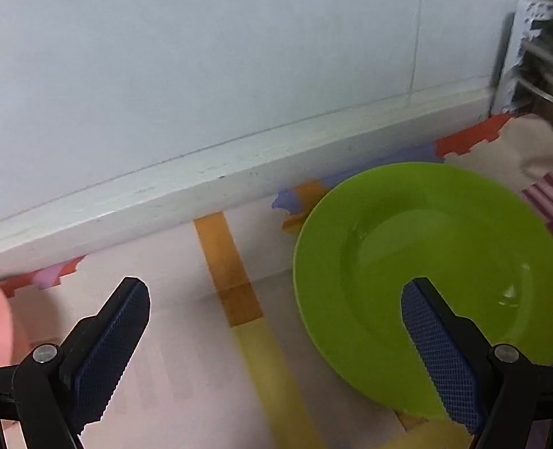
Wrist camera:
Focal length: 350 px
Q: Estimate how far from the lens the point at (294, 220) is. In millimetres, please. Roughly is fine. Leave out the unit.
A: 279
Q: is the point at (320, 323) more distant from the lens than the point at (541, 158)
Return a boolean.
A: false
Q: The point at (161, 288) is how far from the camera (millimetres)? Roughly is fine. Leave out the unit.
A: 247
